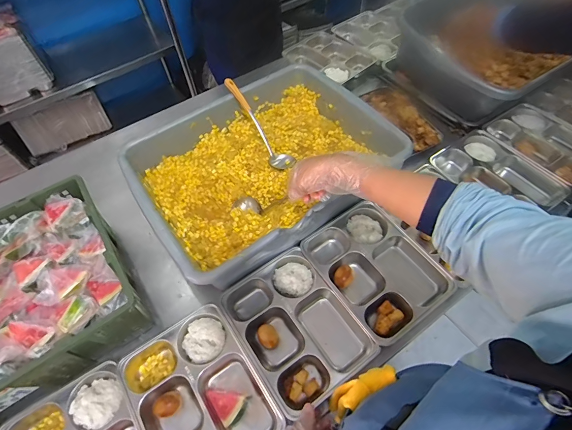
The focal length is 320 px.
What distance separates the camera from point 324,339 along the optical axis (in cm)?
67.5

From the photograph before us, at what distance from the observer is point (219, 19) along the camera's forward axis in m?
1.306

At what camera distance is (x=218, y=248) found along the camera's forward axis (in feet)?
2.287

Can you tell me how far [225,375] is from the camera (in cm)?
63.2

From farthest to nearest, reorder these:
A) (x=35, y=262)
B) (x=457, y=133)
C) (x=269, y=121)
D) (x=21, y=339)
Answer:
(x=457, y=133) > (x=269, y=121) > (x=35, y=262) > (x=21, y=339)

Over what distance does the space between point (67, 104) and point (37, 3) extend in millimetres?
736

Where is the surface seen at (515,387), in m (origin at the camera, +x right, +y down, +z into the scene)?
(0.187, 0.140, 0.262)

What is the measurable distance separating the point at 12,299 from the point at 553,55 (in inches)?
60.52

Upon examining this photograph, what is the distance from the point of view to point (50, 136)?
1.869 metres

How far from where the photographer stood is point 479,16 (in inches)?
39.83

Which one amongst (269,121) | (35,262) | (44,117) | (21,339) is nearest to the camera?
(21,339)

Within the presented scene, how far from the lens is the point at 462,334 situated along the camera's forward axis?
1498mm

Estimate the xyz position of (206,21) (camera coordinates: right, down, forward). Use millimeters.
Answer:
(-329, -800, 1330)

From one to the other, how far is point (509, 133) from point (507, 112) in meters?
0.087

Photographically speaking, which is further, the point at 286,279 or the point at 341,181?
the point at 286,279

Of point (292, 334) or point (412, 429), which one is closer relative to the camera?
point (412, 429)

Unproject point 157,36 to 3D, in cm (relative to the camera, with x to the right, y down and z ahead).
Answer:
(-80.3, -111.2, 200.2)

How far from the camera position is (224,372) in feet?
2.085

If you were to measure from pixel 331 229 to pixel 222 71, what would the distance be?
109.4 centimetres

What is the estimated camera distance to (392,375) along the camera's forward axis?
20.63 inches

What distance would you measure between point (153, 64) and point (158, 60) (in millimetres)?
46

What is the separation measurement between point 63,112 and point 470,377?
2178 mm

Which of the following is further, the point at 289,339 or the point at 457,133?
the point at 457,133
